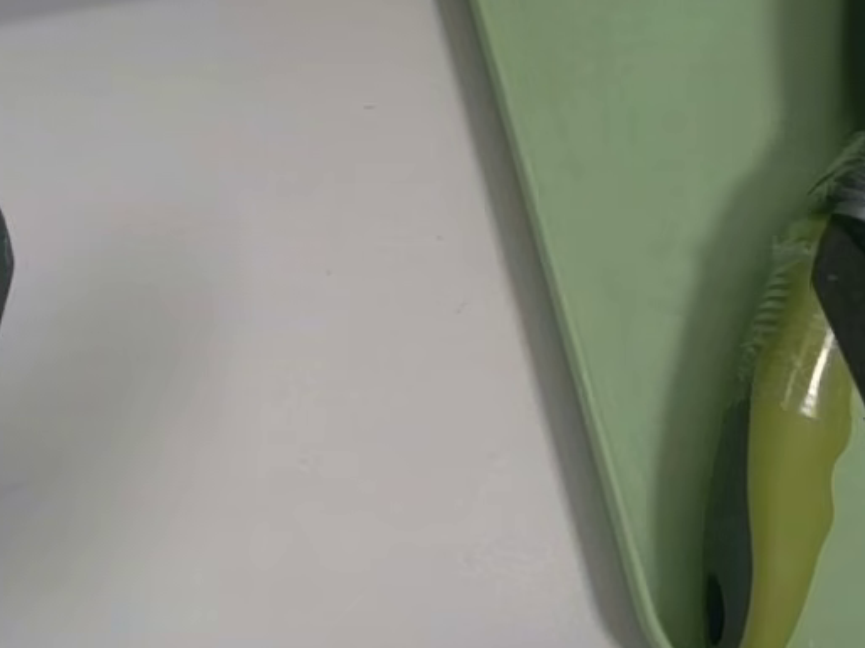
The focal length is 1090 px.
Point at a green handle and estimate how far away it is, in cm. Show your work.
Location: (801, 372)
Edges: (744, 455), (835, 463)
Size in the image = sqrt((835 - 744)^2 + (463 - 455)^2) = 91 px
Actual size: about 2.2 cm
Distance = focal length * actual size / size in the image = 1090 * 2.2 / 91 = 26.4 cm
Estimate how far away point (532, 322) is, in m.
0.29
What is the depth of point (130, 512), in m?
0.27
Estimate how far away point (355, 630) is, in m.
0.27
